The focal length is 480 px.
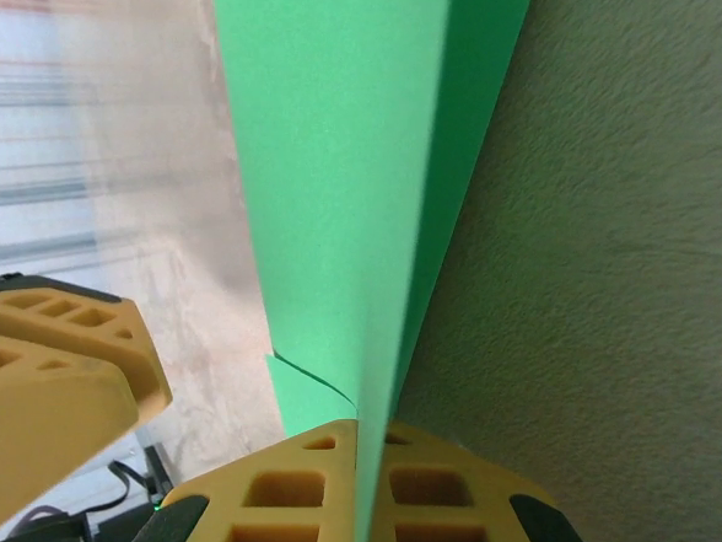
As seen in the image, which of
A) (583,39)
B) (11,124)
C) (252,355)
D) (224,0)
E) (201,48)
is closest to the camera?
(583,39)

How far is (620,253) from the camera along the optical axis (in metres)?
0.064

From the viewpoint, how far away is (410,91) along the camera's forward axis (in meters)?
0.082

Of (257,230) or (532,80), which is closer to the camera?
(532,80)

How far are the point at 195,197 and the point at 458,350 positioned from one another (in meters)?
0.160

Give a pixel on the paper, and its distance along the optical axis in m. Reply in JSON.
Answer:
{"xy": [335, 182], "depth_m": 0.110}

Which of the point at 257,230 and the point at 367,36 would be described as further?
the point at 257,230

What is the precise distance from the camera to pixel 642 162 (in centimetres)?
5.9

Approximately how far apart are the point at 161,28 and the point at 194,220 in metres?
0.084

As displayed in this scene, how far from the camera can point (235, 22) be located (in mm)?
140

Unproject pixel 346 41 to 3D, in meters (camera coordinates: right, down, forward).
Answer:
(-0.003, -0.045, 0.094)

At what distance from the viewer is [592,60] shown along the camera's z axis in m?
0.061

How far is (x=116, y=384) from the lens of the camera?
10.6 cm

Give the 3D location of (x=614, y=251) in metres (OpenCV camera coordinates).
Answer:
(0.034, -0.003, 0.064)

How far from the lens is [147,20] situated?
220 mm

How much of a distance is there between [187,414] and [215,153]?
0.220 m

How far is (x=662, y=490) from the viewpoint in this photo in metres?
0.066

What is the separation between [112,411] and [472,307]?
81mm
